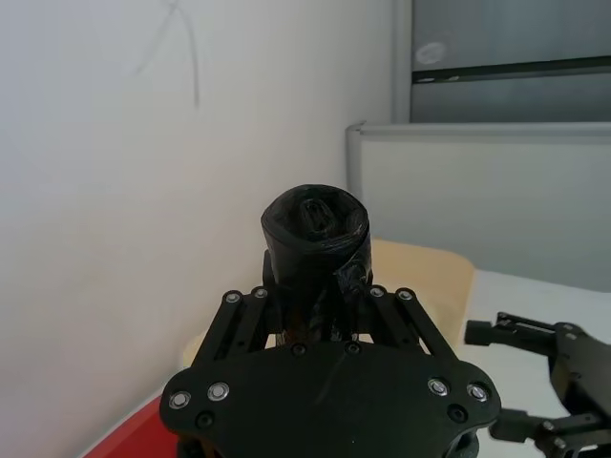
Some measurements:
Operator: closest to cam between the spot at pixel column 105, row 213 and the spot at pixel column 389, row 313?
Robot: the spot at pixel column 389, row 313
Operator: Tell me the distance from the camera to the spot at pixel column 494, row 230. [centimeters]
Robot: ~73.8 cm
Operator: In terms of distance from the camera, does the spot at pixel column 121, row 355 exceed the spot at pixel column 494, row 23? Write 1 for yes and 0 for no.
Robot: 0
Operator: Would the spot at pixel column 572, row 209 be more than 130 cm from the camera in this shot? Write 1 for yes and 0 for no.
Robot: 0
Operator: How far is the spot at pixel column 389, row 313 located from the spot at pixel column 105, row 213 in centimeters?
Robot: ~32.1 cm
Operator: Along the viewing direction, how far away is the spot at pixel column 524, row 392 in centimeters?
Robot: ~46.2 cm
